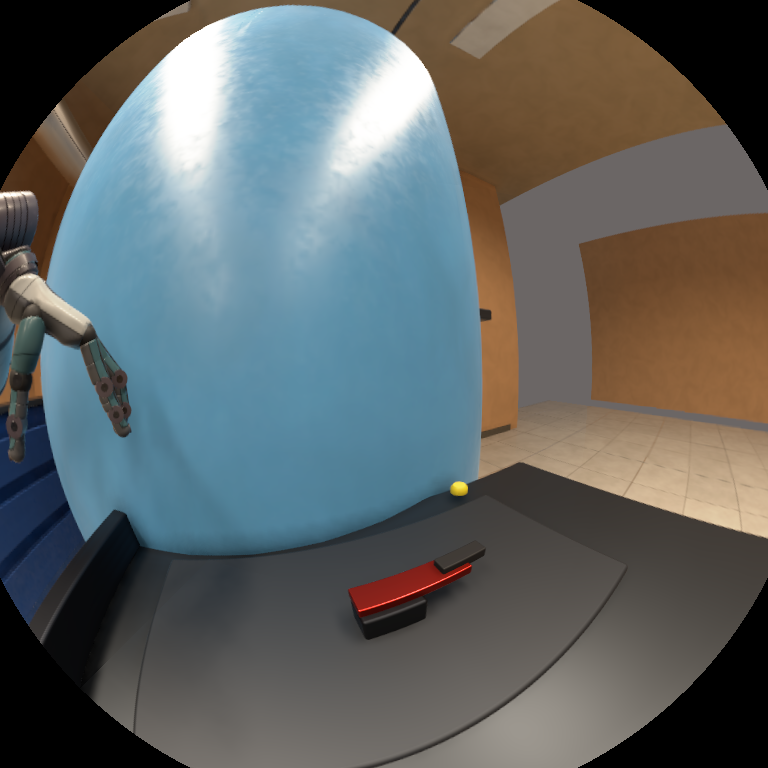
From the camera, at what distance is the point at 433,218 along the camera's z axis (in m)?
0.49

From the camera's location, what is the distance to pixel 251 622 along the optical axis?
0.17 metres

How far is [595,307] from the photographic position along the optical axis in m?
5.09

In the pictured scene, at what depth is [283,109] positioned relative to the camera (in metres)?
0.26

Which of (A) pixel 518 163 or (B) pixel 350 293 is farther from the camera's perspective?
(A) pixel 518 163

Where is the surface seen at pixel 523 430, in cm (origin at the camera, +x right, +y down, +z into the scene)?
(223.6, 74.5, 370.2)

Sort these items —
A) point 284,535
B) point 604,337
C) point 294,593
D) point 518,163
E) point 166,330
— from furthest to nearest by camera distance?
point 604,337 > point 518,163 > point 284,535 > point 166,330 > point 294,593

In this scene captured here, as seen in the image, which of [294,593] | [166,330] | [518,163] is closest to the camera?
[294,593]

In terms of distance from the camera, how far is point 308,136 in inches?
11.57

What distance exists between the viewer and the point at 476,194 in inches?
129.95

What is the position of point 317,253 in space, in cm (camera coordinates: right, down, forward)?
(-9.6, -18.9, 33.4)

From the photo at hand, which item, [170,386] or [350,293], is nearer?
[170,386]

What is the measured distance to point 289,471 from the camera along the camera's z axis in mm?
335

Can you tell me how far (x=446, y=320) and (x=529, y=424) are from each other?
4.30 metres

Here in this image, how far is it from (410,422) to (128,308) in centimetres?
49.8

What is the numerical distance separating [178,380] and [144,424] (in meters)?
0.09

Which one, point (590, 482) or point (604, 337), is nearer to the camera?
point (590, 482)

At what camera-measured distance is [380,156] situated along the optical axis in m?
0.38

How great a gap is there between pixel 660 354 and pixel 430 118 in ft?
22.87

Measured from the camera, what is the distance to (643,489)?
1366 mm

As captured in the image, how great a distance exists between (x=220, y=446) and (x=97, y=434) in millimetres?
244

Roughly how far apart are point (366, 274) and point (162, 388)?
34.3 cm

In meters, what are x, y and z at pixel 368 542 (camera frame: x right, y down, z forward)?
(-0.024, 0.241, 0.343)
